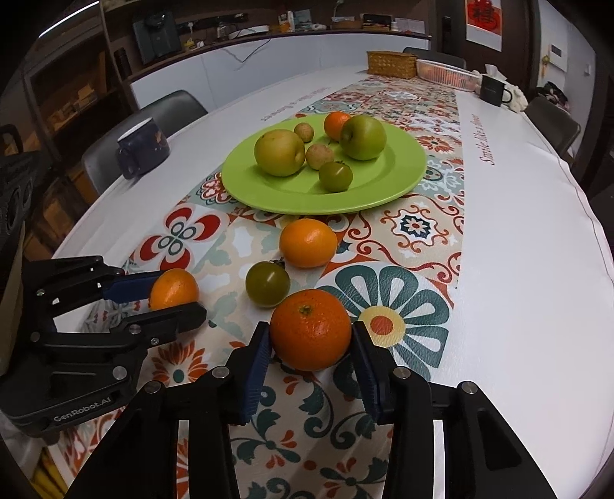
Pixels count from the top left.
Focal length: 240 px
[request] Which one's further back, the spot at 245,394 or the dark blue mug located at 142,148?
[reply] The dark blue mug located at 142,148.
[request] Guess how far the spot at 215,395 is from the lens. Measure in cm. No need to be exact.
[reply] Approx. 6 cm.
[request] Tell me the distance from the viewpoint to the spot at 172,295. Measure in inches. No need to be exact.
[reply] Approx. 5 in.
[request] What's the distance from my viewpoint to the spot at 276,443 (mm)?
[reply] Approx. 102 mm.
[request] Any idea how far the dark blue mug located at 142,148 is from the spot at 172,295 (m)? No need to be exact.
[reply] Approx. 0.34 m.
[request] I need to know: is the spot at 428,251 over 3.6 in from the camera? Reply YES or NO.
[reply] YES.
